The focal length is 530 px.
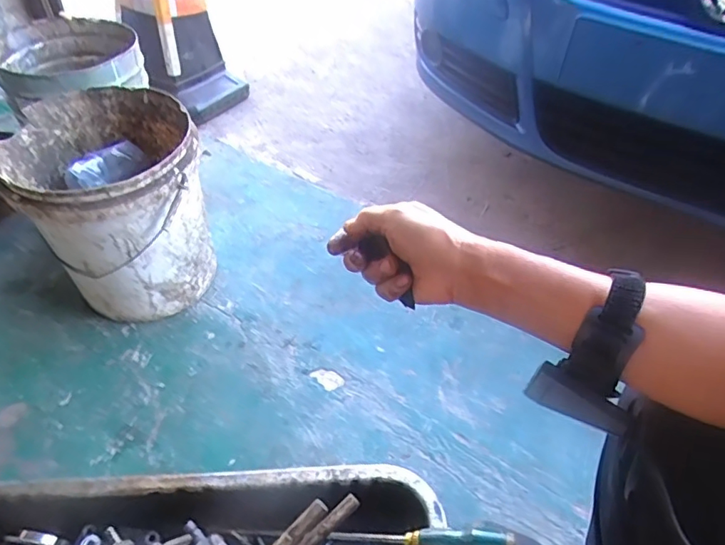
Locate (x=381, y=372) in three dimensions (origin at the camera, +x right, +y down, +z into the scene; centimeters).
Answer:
(3.1, 17.0, 89.5)

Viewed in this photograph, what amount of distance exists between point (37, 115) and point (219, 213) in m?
0.388

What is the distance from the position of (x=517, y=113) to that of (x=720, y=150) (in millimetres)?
394

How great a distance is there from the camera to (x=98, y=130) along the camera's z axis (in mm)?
923

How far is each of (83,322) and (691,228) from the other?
1.501 metres

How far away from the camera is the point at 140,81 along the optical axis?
0.967 meters

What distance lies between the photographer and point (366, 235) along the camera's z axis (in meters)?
0.438

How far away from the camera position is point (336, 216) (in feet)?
3.824

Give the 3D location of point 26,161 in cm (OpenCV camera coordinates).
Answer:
(-53.9, -17.8, 84.3)

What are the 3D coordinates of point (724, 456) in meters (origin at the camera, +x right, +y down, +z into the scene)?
(0.228, 0.116, 0.332)

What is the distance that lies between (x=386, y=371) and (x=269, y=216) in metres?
0.451

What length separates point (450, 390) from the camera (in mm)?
876

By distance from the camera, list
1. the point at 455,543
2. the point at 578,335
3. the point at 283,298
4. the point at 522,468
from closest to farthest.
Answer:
the point at 578,335, the point at 455,543, the point at 522,468, the point at 283,298

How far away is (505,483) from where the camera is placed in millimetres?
767

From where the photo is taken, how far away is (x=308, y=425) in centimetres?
82.6

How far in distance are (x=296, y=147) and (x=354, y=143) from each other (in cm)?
17.3

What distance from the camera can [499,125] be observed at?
4.030 ft

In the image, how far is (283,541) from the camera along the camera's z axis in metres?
0.501

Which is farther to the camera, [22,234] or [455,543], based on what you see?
[22,234]

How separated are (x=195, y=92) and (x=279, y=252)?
73.2 cm

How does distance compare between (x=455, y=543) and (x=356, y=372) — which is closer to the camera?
(x=455, y=543)

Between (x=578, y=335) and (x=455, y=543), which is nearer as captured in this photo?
(x=578, y=335)

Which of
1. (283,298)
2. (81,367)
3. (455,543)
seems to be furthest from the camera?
(283,298)
